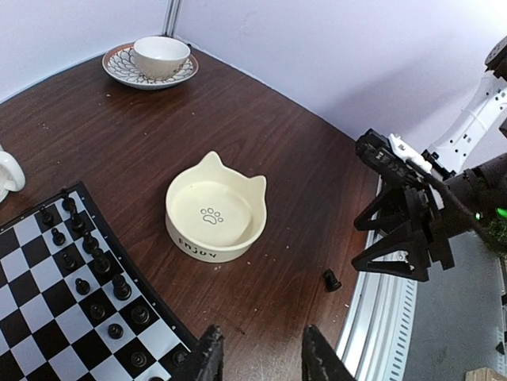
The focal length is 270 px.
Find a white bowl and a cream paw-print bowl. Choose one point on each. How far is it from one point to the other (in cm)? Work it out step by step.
White bowl: pixel (159, 51), depth ≈ 48.6 cm
Cream paw-print bowl: pixel (215, 205), depth ≈ 35.5 cm
Gap in the image plane ≈ 35.9 cm
Depth gap = 48.6 - 35.5 = 13.1 cm
Total distance = √(gap in the image plane² + depth gap²) = √(35.9² + 13.1²) = 38.2 cm
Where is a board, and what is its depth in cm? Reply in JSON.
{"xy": [53, 339], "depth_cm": 18.0}
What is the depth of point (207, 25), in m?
0.65
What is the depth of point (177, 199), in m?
0.34
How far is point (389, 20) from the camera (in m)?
0.46
